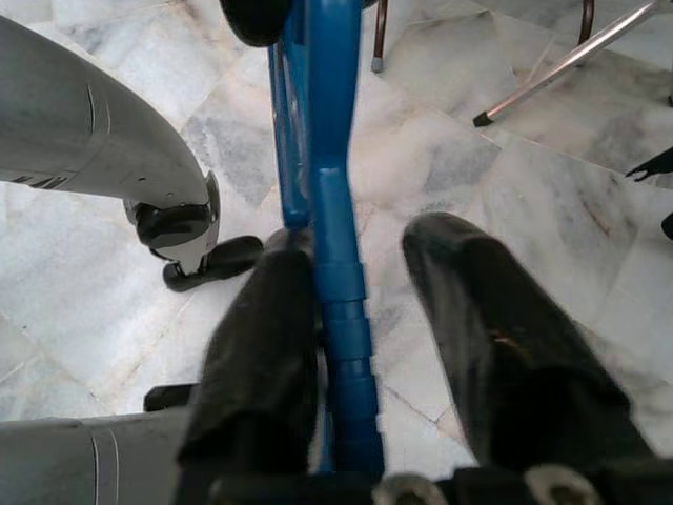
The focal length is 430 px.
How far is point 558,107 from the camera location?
88.7cm

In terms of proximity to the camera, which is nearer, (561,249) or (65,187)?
(65,187)

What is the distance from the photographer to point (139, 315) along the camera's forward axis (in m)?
0.77

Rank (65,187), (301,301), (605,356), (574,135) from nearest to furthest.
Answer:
(301,301) < (65,187) < (605,356) < (574,135)

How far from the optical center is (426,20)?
95.3 cm

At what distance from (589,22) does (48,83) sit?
3.380 ft

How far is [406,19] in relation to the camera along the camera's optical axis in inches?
37.58

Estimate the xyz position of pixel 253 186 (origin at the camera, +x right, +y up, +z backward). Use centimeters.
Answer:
(-16.3, 12.0, -82.8)

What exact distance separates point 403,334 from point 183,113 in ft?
2.10

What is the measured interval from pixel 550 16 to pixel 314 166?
1.13 m

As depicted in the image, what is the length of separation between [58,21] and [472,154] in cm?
100.4

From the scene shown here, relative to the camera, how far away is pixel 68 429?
0.21 metres

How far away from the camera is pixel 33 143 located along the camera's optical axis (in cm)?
23.4

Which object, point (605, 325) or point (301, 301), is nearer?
point (301, 301)

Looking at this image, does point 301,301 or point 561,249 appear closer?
point 301,301

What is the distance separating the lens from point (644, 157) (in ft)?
2.81

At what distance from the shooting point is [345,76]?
0.08 meters

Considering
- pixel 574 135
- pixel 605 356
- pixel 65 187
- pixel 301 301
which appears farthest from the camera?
pixel 574 135

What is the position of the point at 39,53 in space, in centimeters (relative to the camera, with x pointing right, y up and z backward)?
(-16.2, 10.6, -22.9)

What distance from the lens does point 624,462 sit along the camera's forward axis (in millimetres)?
61

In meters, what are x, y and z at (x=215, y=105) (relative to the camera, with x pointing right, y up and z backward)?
(-0.260, 0.303, -0.895)

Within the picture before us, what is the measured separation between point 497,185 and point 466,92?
223 millimetres

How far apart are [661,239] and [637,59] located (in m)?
0.42
